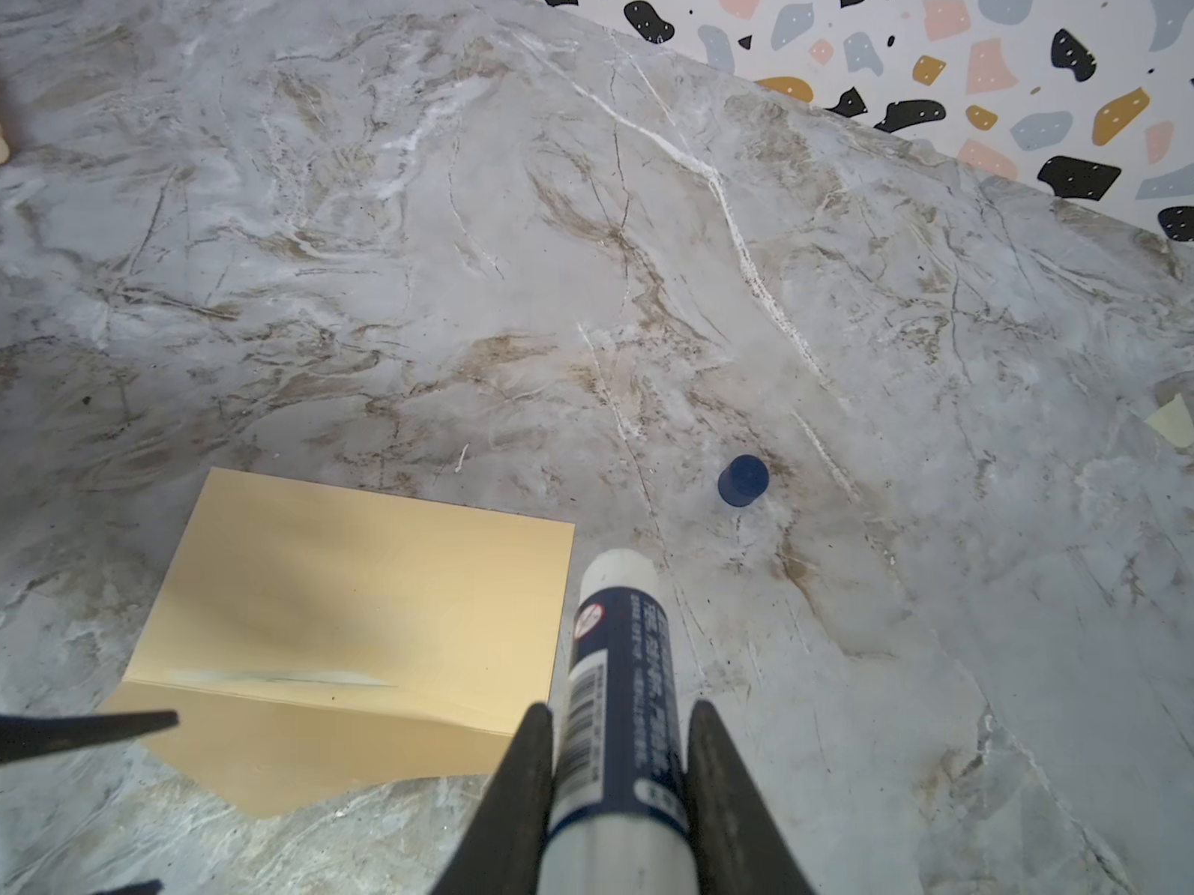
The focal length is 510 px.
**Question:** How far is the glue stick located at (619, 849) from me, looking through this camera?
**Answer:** 6.2 centimeters

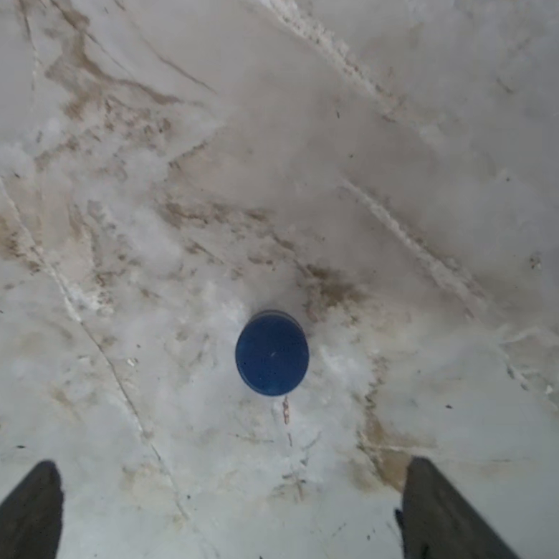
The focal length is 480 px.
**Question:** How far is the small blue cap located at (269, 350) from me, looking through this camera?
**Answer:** 15.9 centimeters

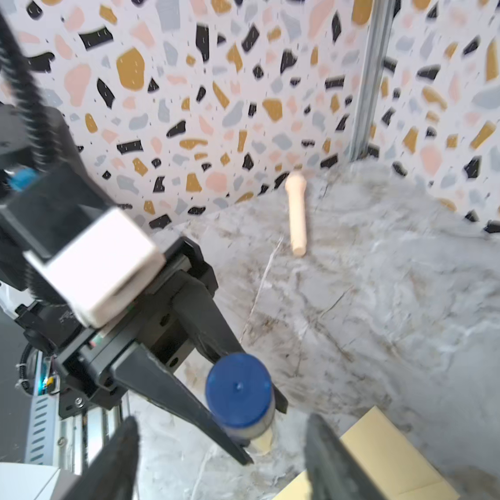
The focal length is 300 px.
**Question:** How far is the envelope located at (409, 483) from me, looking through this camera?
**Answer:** 33.8 centimeters

